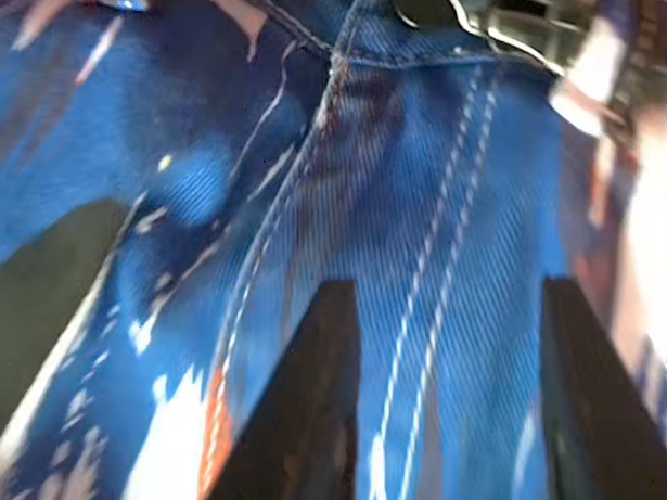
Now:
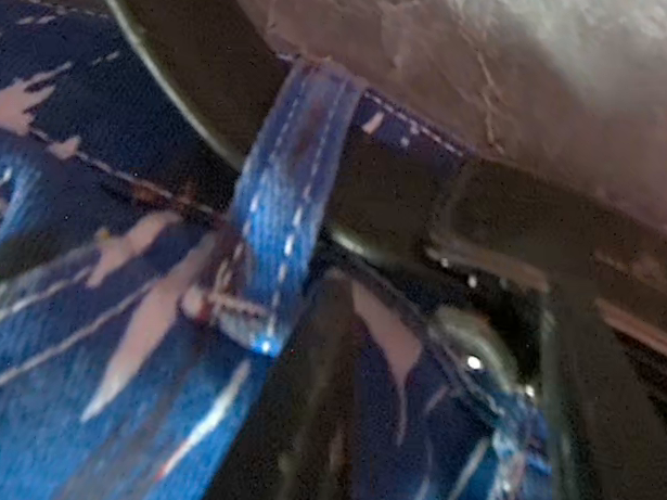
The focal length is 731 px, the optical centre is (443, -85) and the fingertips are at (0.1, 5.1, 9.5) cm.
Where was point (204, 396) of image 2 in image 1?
[94, 34]
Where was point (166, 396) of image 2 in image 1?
[68, 35]
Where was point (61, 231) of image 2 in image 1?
out of view
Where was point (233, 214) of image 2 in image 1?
out of view
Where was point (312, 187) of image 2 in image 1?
out of view
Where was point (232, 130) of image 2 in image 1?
out of view
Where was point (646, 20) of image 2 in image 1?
out of view
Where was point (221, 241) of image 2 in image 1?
out of view
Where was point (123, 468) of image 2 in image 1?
[52, 77]
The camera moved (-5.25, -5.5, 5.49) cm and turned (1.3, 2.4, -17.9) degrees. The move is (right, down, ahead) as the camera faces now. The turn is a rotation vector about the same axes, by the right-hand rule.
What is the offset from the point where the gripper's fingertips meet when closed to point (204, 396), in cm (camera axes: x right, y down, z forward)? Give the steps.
Match in image 1: (94, 34)
Lens distortion: small
Corrected for the turn = (94, 34) rotated by (-1.3, -2.4, 17.9) degrees = (32, -67)
Parallax in y = -67 - 396 = -463 px
Pixels from centre = -67 - (-85) = 18 px
Depth = (focal length * move down - pixels from centre * move ahead) / parallax = (731 * (-5.5) - 18 * 5.49) / (-463) = (-4020.5 - 98.82) / (-463) = -4119.32 / (-463) = 8.9 cm
Right of the camera ~ -2.9 cm
Down from the camera ~ 5.5 cm
From the fingertips = (right, down, depth) - fingertips = (-2.9, 5.5, 8.9) - (0.1, 5.1, 9.5) = (-3.0, 0.4, -0.6) cm
Would closing now pinch that exact spot? maybe
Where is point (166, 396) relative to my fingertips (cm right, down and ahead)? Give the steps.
Match in image 1: (68, 35)
Lens distortion: small
Corrected for the turn = (68, 35) rotated by (-1.3, -2.4, 17.9) degrees = (6, -74)
Parallax in y = -74 - 396 = -470 px
Pixels from centre = -74 - (-85) = 11 px
Depth = (focal length * move down - pixels from centre * move ahead) / parallax = (731 * (-5.5) - 11 * 5.49) / (-470) = (-4020.5 - 60.39) / (-470) = -4080.89 / (-470) = 8.7 cm
Right of the camera ~ -3.3 cm
Down from the camera ~ 5.3 cm
From the fingertips = (right, down, depth) - fingertips = (-3.3, 5.3, 8.7) - (0.1, 5.1, 9.5) = (-3.4, 0.2, -0.8) cm
Would closing now pinch that exact spot? maybe
